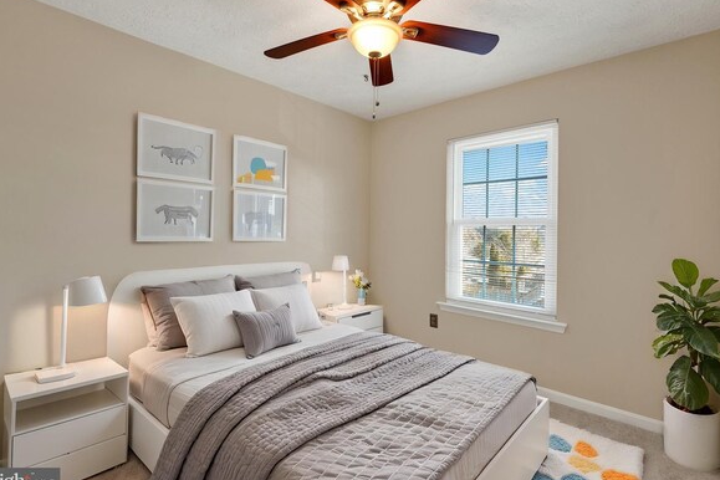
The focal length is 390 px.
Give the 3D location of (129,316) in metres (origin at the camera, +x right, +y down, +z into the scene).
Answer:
(-1.55, 0.51, 2.68)

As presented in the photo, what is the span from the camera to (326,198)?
3.96 meters

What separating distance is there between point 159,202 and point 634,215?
3.36 metres

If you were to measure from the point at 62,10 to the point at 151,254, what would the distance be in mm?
1591

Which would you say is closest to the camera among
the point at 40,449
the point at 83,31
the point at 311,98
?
the point at 40,449

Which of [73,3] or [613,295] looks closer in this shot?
[73,3]

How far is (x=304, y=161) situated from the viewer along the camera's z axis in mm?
3743

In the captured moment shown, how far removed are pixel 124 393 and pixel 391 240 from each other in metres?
2.71

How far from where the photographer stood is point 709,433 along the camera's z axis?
6.97 ft

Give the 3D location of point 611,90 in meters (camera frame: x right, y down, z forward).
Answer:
(1.84, -1.10, 2.74)

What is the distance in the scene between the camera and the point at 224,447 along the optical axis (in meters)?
1.60

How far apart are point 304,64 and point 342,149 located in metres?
1.22

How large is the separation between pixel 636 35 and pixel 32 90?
12.3 ft

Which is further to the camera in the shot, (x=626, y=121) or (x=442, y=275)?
(x=442, y=275)

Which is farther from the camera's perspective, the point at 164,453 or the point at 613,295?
the point at 613,295

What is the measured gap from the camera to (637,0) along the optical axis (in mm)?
2077

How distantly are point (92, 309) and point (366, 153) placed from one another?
2.93 m

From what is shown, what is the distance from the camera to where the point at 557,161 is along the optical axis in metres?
3.02

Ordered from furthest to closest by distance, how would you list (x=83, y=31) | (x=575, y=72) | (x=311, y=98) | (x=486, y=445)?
(x=311, y=98) > (x=575, y=72) > (x=83, y=31) > (x=486, y=445)

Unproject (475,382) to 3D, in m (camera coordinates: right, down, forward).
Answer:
(0.62, 0.75, 2.05)

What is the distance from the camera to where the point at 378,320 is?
4.11 m

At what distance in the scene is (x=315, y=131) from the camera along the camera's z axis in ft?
12.6

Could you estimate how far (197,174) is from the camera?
298 centimetres
